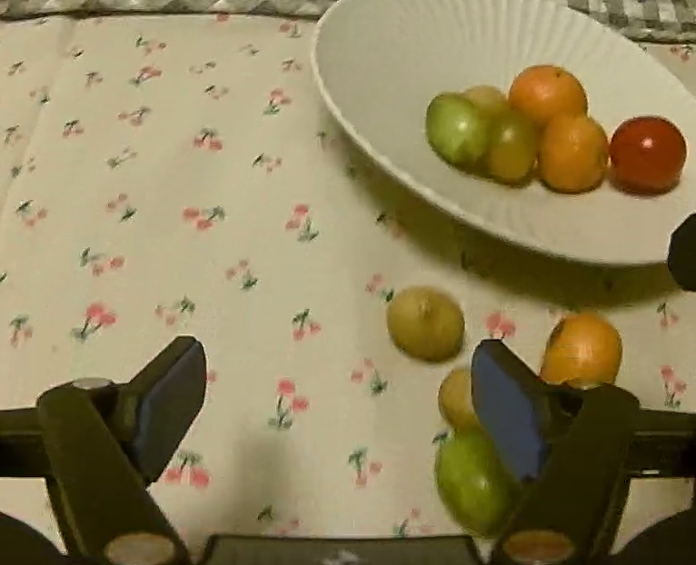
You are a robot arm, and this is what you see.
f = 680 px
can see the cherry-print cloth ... yes
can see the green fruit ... yes
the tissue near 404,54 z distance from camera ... not found
